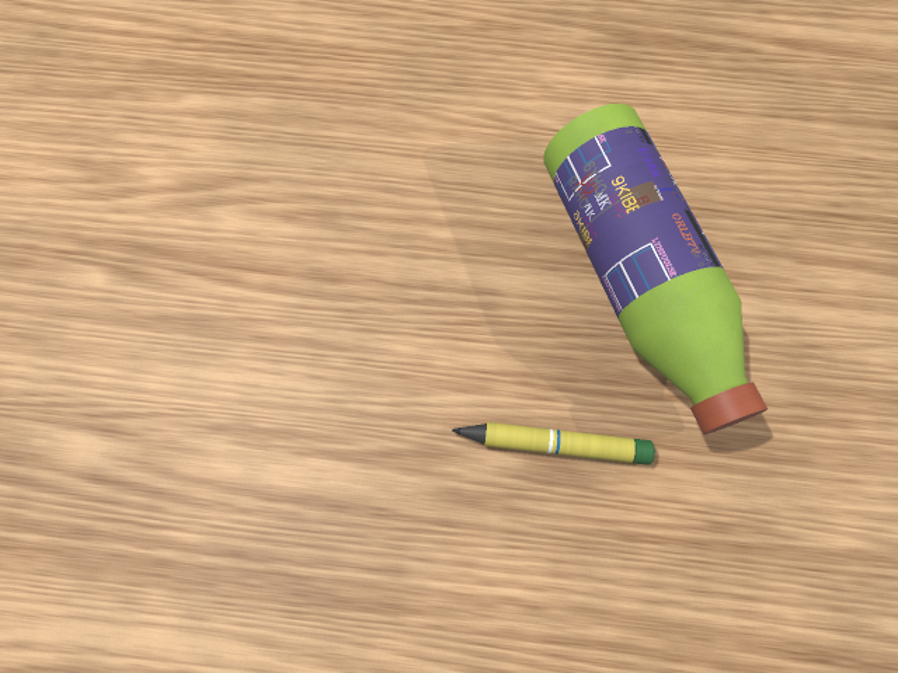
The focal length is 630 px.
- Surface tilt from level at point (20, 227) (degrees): 0 deg
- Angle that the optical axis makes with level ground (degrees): 69 deg
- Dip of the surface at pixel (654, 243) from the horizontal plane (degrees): 18 deg
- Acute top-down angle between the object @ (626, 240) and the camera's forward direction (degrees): 21 deg
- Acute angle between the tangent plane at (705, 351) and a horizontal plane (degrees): 31 deg
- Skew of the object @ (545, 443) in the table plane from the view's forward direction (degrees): 85 deg
